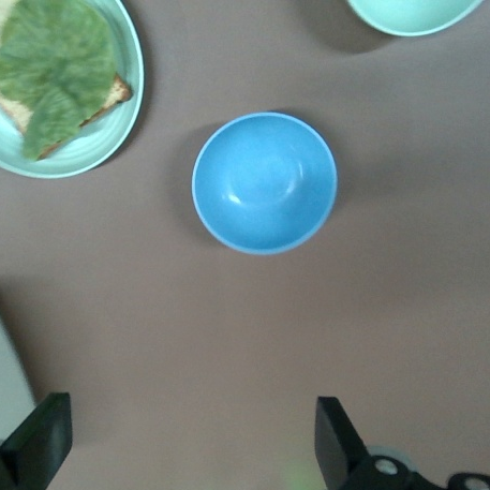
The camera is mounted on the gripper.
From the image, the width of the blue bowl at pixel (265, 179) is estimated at 13.7 centimetres.
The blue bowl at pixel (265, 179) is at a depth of 42.9 centimetres.
